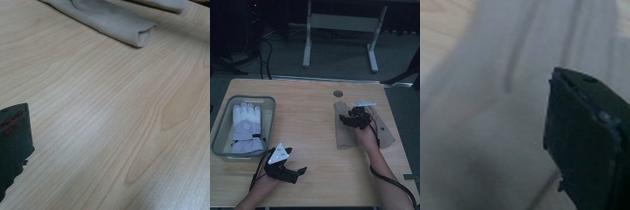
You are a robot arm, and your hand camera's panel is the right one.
The estimated depth of the beige glove near x=493, y=163 from the camera is 15.2 centimetres.
Pixel x=473, y=15 lies at roughly 18.5 centimetres from the camera.
In camera coordinates, pixel x=493, y=138 has a depth of 15.6 centimetres.
Along the camera's viewing axis, pixel x=498, y=133 is 15.8 centimetres out.
The camera's distance to pixel x=583, y=44 comes out to 18.6 centimetres.
The actual distance between pixel x=583, y=44 and the beige glove near x=493, y=163 is close to 7.1 centimetres.
Pixel x=619, y=38 lies at roughly 19.0 centimetres from the camera.
The estimated depth of pixel x=549, y=26 from the camera is 18.8 centimetres.
